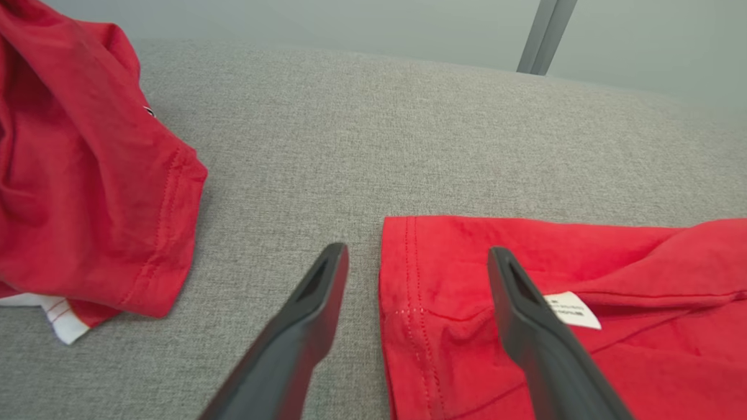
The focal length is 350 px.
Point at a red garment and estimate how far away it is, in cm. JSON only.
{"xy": [76, 178], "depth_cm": 12.7}
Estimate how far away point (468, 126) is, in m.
0.27
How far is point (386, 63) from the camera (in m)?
0.33
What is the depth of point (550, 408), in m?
0.07
